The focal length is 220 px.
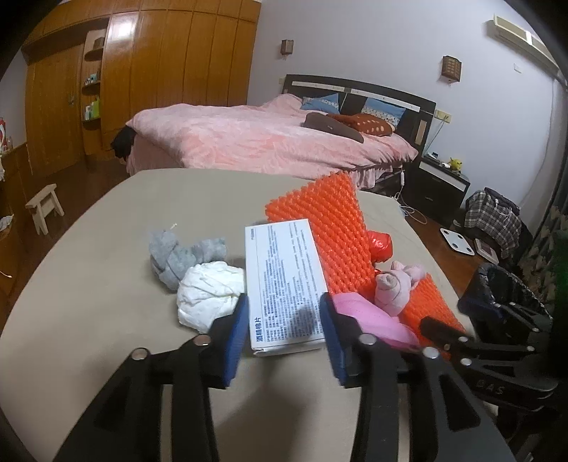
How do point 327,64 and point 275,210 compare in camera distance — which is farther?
point 327,64

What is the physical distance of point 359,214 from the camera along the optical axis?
21.0 centimetres

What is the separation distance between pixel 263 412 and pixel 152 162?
41.55 inches

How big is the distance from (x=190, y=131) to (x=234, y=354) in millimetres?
650

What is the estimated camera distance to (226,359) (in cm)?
7.0

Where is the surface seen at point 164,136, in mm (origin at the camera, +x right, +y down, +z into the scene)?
(-416, -368, 613)

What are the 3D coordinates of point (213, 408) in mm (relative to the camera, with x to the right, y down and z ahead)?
(-46, 109, 106)

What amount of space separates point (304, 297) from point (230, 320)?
5.7cm

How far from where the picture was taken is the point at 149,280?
180 mm

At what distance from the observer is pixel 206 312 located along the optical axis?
13.7 cm

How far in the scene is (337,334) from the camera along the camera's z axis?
83 mm

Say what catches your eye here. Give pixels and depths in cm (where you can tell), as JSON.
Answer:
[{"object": "bundled pale pink sock", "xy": [397, 284], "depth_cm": 16.7}, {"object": "white box", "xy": [284, 284], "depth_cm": 14.2}, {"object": "knotted grey sock", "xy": [177, 256], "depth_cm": 16.2}, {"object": "pink folded bag", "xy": [369, 320], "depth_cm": 15.0}, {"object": "beige bench", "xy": [88, 284]}, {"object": "crumpled white paper ball", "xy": [207, 295], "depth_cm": 13.7}]

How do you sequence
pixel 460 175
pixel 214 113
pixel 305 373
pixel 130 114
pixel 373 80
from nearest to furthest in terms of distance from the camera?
pixel 305 373, pixel 214 113, pixel 460 175, pixel 373 80, pixel 130 114

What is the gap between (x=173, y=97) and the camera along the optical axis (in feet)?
7.044

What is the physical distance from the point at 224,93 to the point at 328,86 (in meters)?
1.626

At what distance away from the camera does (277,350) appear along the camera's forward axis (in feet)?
0.396

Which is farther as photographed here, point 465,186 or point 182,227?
point 465,186

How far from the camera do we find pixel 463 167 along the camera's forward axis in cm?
142.8
